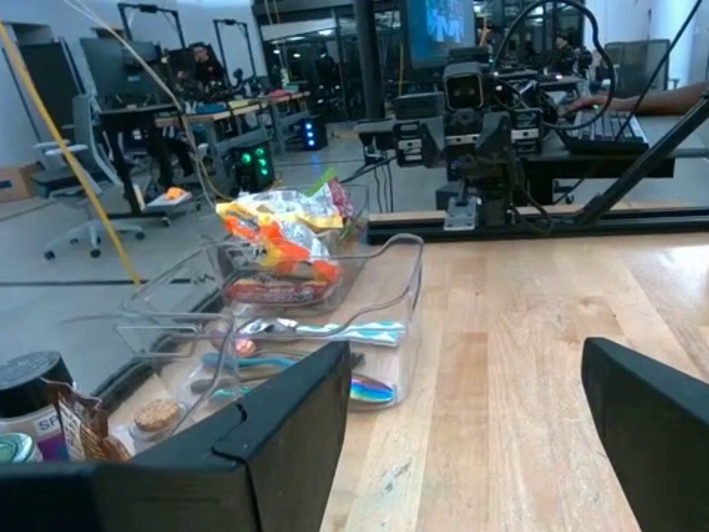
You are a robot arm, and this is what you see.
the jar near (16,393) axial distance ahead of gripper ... 0.15 metres
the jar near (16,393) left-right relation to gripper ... left
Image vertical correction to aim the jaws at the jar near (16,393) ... down
